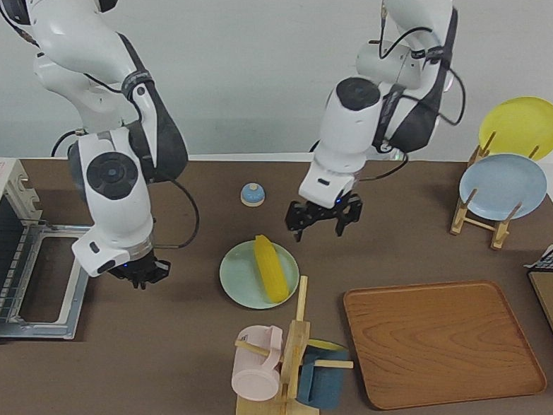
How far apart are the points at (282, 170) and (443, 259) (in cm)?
48.0
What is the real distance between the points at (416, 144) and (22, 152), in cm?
179.3
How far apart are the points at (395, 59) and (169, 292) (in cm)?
81.8
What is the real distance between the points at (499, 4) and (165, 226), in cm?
143.2
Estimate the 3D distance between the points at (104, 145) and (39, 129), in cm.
145.9
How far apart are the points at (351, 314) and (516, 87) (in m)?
1.489
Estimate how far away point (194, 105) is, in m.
1.826
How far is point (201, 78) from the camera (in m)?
1.716
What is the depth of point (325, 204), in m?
0.723
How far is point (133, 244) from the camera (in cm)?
67.2
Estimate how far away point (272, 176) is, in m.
1.213
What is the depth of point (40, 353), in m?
0.903
